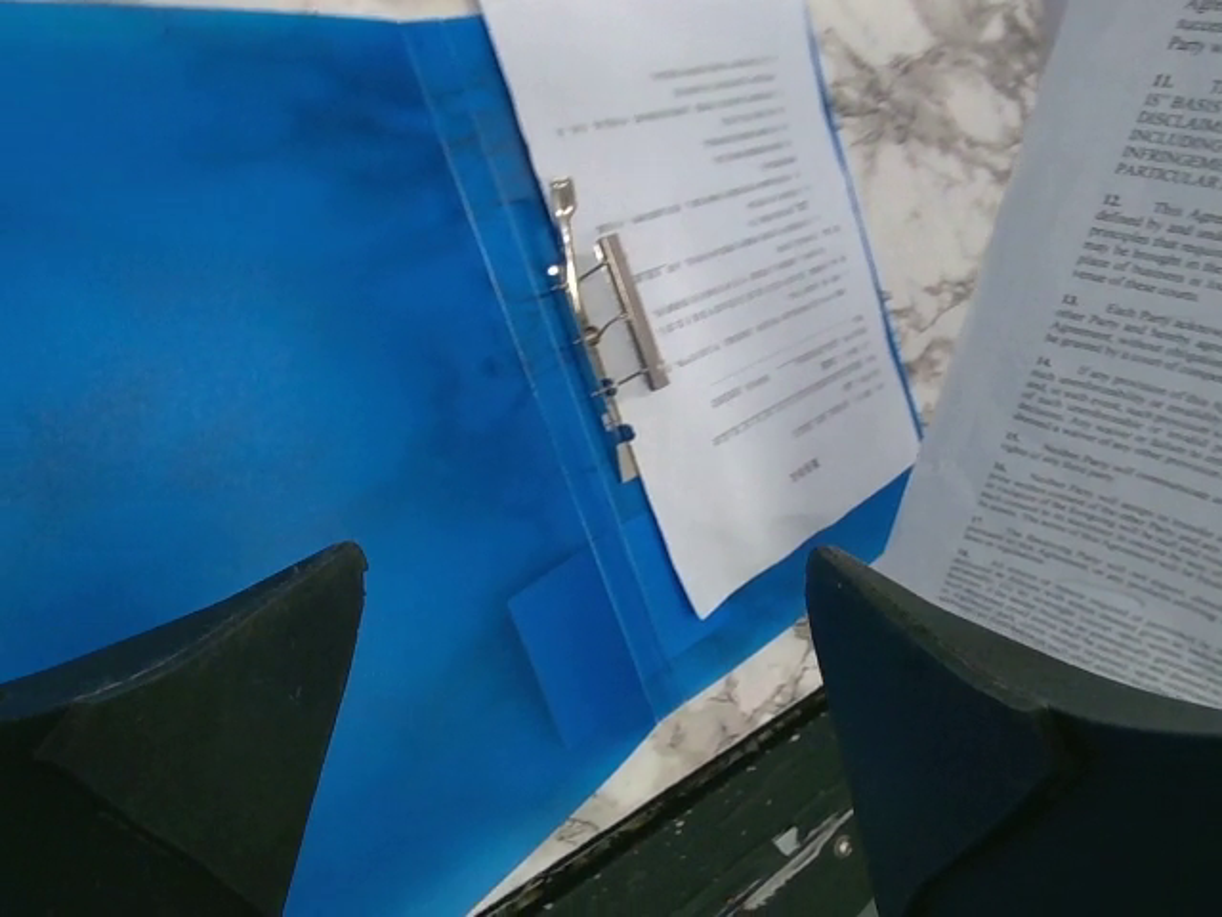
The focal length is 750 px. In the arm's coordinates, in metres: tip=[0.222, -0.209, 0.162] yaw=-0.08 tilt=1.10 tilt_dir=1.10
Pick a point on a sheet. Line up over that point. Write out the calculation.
Sheet: at (1058, 524)
Going straight down, the gripper lands at: (351, 550)
Error right in the picture ≈ 0.186 m
Error up in the picture ≈ 0.010 m
Picture right, in the arm's axes = (cos(yaw), sin(yaw)) = (cos(-0.08), sin(-0.08)) = (0.997, -0.080)
Picture up, in the arm's axes = (-sin(yaw), cos(yaw)) = (0.080, 0.997)
Move = error right · picture right + error up · picture up = 0.186 · (0.997, -0.080) + 0.010 · (0.080, 0.997) = (0.186, -0.005) m
Goal = tip + move = (0.222, -0.209) + (0.186, -0.005) = (0.408, -0.214) m
Length of the move = √(0.186² + (-0.005)²) = 0.186 m
Lined up before the move (within 0.02 m)? 0.186 ≥ 0.02, so no
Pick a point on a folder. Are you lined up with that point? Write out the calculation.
Folder: at (291, 339)
Going straight down, the gripper lands at: (351, 550)
Error right in the picture ≈ -0.025 m
Error up in the picture ≈ 0.073 m
Picture right, in the arm's axes = (cos(yaw), sin(yaw)) = (cos(-0.08), sin(-0.08)) = (0.997, -0.080)
Picture up, in the arm's axes = (-sin(yaw), cos(yaw)) = (0.080, 0.997)
Move = error right · picture right + error up · picture up = -0.025 · (0.997, -0.080) + 0.073 · (0.080, 0.997) = (-0.019, 0.075) m
Goal = tip + move = (0.222, -0.209) + (-0.019, 0.075) = (0.203, -0.134) m
Length of the move = √((-0.019)² + 0.075²) = 0.077 m
Lined up (within 0.02 m)? 0.077 ≥ 0.02, so no
